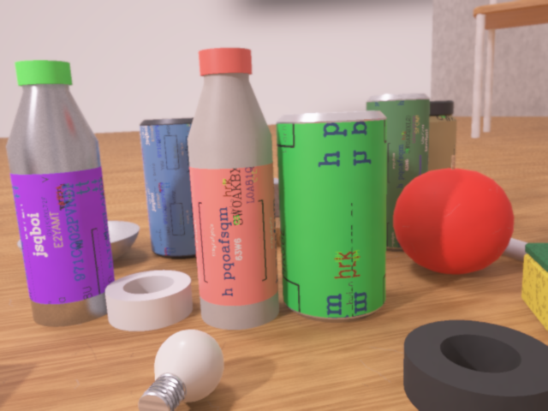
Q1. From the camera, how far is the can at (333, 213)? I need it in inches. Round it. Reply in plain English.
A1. The estimated depth of the can at (333, 213) from the camera is 10 inches.

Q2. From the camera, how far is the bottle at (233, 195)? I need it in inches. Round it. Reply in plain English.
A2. The estimated depth of the bottle at (233, 195) from the camera is 10 inches.

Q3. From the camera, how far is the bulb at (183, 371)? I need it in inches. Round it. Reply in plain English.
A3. The estimated depth of the bulb at (183, 371) from the camera is 7 inches.

